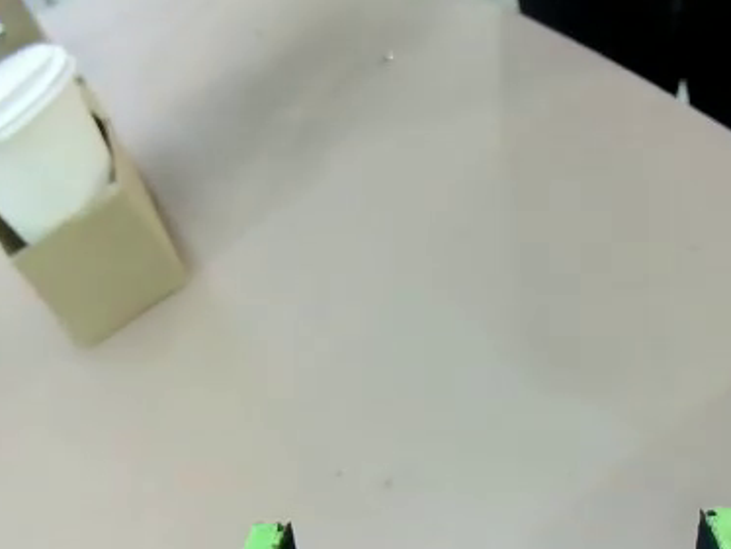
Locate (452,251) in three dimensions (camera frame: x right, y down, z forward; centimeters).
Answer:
(5.0, -1.4, 41.0)

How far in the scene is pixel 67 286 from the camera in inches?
16.22

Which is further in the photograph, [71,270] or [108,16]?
[108,16]

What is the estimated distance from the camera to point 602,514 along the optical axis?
0.941ft

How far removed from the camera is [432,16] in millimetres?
594

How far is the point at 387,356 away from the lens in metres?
0.375

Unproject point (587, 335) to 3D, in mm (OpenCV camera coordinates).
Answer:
(112, 30, 349)

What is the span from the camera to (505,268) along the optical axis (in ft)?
1.283

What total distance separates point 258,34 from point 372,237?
32.5cm

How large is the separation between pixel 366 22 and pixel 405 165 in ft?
0.701

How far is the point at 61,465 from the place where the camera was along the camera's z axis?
0.390 metres

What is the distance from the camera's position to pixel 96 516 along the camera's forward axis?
0.360 meters

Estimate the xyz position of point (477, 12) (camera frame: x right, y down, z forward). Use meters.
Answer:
(0.091, -0.226, 0.579)

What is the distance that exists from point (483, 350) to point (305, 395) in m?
0.097

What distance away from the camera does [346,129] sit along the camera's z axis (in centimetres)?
51.3

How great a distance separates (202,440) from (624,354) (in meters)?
0.226

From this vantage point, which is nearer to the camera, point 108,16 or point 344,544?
point 344,544

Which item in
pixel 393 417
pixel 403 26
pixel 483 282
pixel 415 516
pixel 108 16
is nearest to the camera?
pixel 415 516

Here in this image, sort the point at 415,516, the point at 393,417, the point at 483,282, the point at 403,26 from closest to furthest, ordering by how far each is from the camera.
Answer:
the point at 415,516 → the point at 393,417 → the point at 483,282 → the point at 403,26

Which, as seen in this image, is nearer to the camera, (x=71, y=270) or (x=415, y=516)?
(x=415, y=516)

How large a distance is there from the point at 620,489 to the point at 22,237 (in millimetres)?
365

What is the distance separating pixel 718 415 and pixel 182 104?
49.8 centimetres

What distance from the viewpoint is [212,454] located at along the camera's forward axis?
36.5 centimetres
